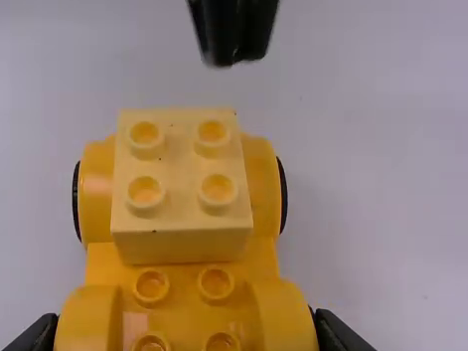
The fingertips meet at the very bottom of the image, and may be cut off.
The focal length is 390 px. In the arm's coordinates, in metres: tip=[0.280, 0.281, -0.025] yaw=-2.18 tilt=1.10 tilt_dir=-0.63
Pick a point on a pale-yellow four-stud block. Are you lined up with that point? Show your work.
Pale-yellow four-stud block: pixel (182, 183)
Spot straight below the gripper: (188, 335)
Offset right in the picture ≈ -0.001 m
Offset up in the picture ≈ 0.025 m
Picture right, in the arm's axes = (cos(yaw), sin(yaw)) = (cos(-2.18), sin(-2.18)) = (-0.572, -0.820)
Picture up, in the arm's axes = (-sin(yaw), cos(yaw)) = (0.820, -0.572)
Move = offset right × picture right + offset up × picture up = -0.001 × (-0.572, -0.820) + 0.025 × (0.820, -0.572) = (0.021, -0.013) m
Goal = tip + move = (0.280, 0.281) + (0.021, -0.013) = (0.301, 0.268) m
Distance to move = √(0.021² + (-0.013)²) = 0.025 m
Lined up (within 0.02 m)? 0.025 ≥ 0.02, so no
